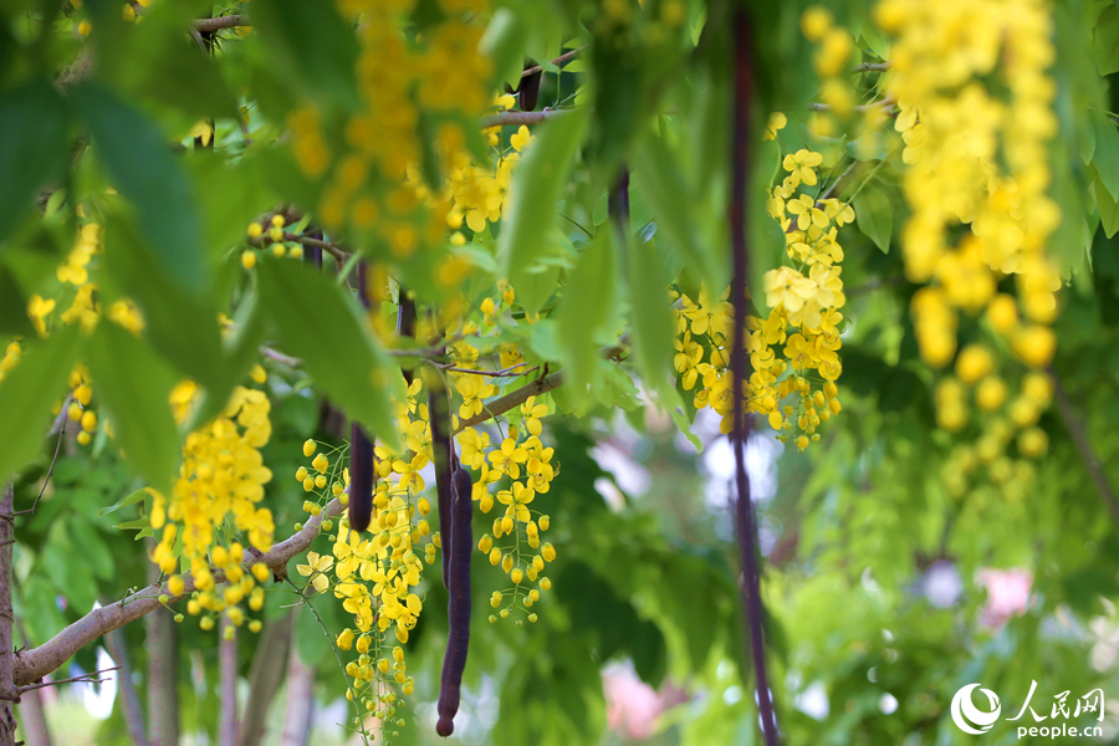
- What's the as-the-crow-flies distance from the brown branch @ (149,602) to the green leaf @ (148,182)? (Unit: centimeters) Answer in a sentence.
- The distance of the brown branch @ (149,602) from the green leaf @ (148,182) is about 61.0 centimetres.
- Can you estimate how far the yellow flower cluster @ (374,557) is from the long brown seed pod @ (458,606)? (Unit: centimeters) Answer in a sentence.
- The actual distance between the long brown seed pod @ (458,606) and the yellow flower cluster @ (374,557) is close to 15.7 centimetres.
- Tell me the distance from the viewpoint to the brown branch @ (149,602). (Unit: centimeters) Answer in a sentence.
- In this image, the depth of the brown branch @ (149,602) is roughly 116.4 centimetres.
- Could you estimate how far the green leaf @ (148,182) is from the camera? (Unit: centimeters) Answer in a sentence.
- From the viewpoint of this photo, the green leaf @ (148,182) is 65.2 centimetres away.
- Need depth of the long brown seed pod @ (458,606) from the camera. (Unit: centimeters) Answer in a sentence.
- The distance between the camera and the long brown seed pod @ (458,606) comes out to 101.9 centimetres.
- How far from the camera would you say the yellow flower cluster @ (374,557) is? (Unit: centimeters) Answer in a sentence.
- The yellow flower cluster @ (374,557) is at a depth of 115.2 centimetres.
- How far are pixel (531,210) and pixel (448,64) from each other? (Unit: centimeters) Tell me briefly.
- distance from pixel (531,210) to pixel (448,64) is roughly 11.3 centimetres
- I want the one farther from the camera, pixel (14,419) or pixel (448,64). Answer in a sentence.
- When pixel (14,419) and pixel (448,64) are compared by camera distance, the farther is pixel (14,419).
